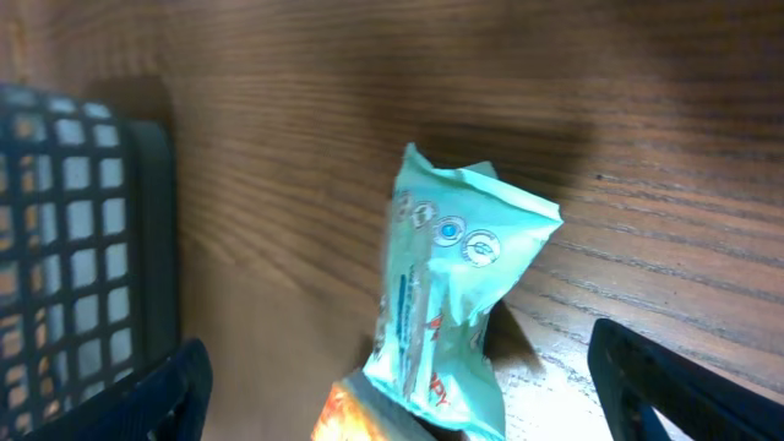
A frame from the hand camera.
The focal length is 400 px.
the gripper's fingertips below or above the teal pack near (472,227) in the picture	below
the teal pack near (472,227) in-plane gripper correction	3.2 cm to the right, then 0.5 cm up
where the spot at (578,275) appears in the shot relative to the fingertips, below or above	above
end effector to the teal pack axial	6.6 cm
